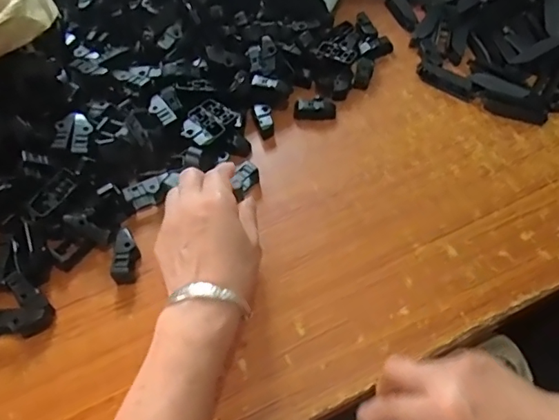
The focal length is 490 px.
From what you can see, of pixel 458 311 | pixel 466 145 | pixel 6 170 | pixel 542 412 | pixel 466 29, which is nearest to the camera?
pixel 542 412

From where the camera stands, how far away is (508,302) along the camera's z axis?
1.415ft

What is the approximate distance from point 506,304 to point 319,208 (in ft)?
0.626

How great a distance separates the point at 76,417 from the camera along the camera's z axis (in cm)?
38.8

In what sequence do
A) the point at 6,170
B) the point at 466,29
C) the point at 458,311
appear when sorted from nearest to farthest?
1. the point at 458,311
2. the point at 6,170
3. the point at 466,29

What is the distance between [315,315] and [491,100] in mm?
313

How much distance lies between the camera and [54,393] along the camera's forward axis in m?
0.399

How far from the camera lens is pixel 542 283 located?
43.4cm

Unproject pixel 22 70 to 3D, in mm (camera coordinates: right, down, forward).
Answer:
(-265, -143, 509)

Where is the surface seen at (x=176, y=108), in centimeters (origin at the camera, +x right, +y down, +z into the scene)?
(-11.0, -10.8, 52.6)

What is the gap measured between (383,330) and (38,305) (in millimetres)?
298

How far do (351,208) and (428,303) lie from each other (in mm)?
119

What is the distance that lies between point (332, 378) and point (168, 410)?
15.0 cm

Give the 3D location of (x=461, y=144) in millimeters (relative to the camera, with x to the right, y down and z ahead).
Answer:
(194, -70, 527)

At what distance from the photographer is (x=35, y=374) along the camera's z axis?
16.10 inches

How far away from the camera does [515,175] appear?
0.504m

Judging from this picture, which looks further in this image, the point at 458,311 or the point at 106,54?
the point at 106,54

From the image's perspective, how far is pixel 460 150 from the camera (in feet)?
1.715

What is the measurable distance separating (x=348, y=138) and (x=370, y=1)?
0.241m

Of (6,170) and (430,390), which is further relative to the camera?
(6,170)

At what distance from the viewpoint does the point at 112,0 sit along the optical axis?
597mm

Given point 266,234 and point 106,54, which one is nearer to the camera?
point 266,234

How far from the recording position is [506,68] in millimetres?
557
